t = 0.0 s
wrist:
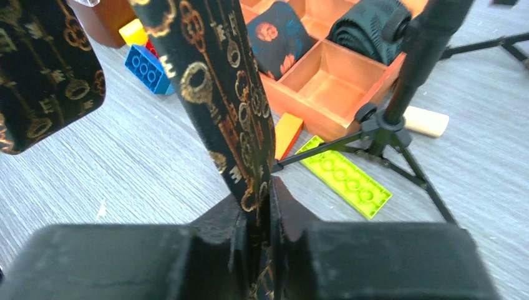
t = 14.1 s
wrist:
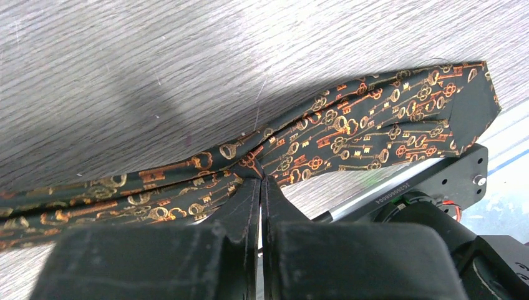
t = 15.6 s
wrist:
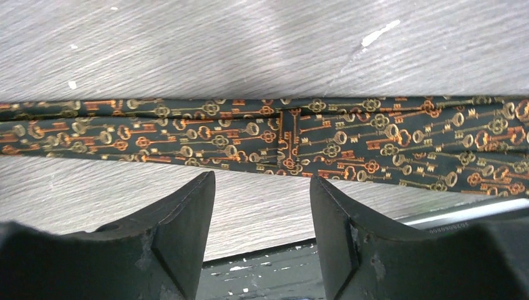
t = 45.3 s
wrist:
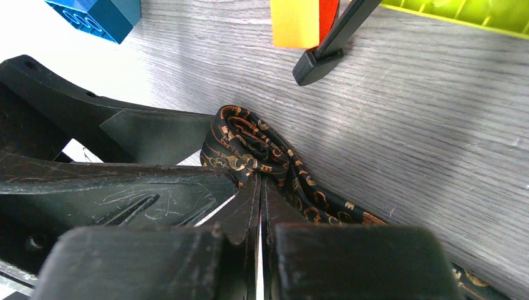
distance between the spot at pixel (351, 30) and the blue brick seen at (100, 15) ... 19cm
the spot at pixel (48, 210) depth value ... 11cm
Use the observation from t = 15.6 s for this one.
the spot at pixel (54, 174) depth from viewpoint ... 24cm
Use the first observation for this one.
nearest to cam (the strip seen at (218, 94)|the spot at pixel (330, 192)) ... the strip seen at (218, 94)
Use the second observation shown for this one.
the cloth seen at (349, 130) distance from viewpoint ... 19cm
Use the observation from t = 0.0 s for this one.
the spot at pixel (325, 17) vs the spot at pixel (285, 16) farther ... the spot at pixel (325, 17)
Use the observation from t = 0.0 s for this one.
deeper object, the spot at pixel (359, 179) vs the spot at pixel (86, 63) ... the spot at pixel (359, 179)
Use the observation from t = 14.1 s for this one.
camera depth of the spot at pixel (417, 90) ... 19cm
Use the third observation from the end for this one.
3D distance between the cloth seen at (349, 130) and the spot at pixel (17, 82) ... 19cm
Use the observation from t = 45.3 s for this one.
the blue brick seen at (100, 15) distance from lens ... 19cm
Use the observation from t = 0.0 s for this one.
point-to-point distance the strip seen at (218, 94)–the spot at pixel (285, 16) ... 26cm
